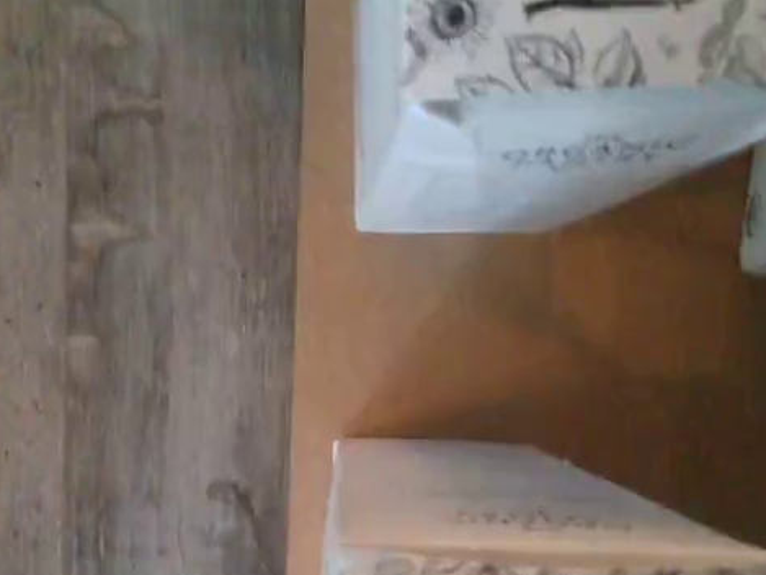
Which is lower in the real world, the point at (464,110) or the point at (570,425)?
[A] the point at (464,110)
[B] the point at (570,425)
[B] the point at (570,425)
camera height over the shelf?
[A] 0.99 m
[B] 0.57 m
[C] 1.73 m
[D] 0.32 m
[D] 0.32 m
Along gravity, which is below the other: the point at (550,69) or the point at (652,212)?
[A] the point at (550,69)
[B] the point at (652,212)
[B] the point at (652,212)
